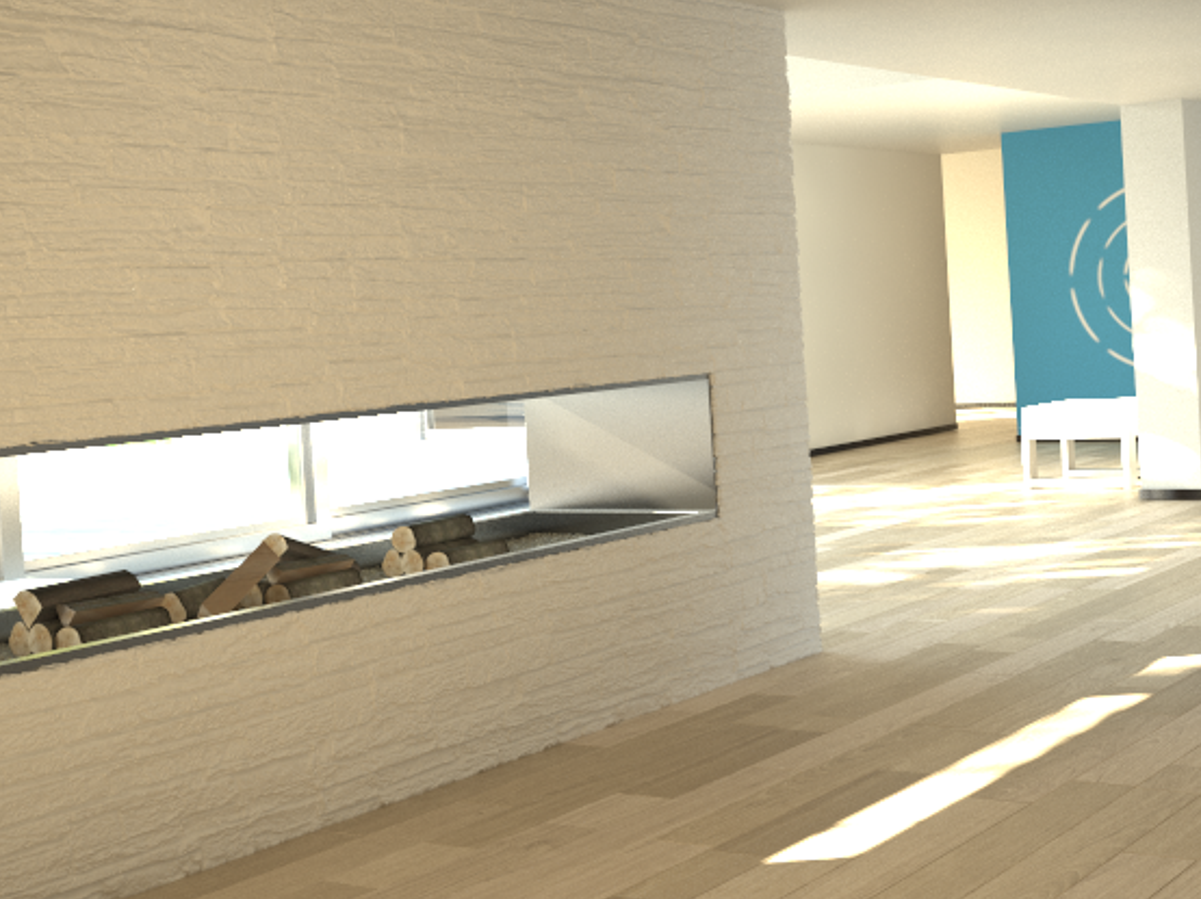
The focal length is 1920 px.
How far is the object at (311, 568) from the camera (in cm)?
454.6
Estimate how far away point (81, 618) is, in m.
3.989
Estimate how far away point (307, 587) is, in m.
4.470
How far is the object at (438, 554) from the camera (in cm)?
499.3
